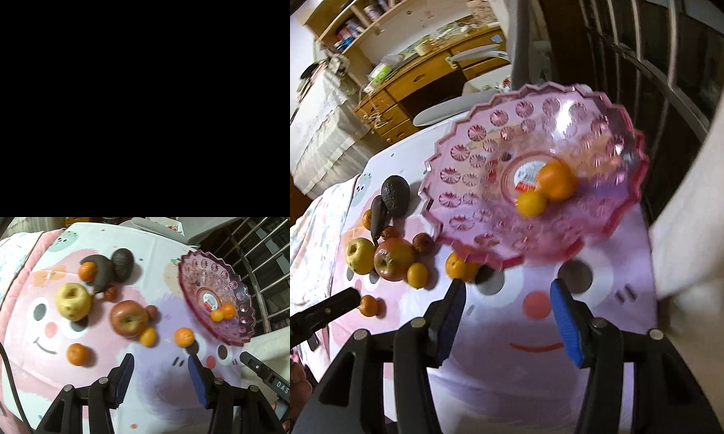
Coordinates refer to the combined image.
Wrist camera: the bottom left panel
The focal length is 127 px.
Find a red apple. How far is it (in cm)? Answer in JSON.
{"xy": [129, 318], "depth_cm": 19.5}
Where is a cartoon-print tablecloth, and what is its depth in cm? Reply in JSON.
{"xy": [156, 391], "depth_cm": 22.3}
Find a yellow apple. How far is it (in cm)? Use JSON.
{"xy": [73, 302], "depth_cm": 16.8}
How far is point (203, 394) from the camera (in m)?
0.070
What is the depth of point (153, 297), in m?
0.283
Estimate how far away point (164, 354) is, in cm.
25.0
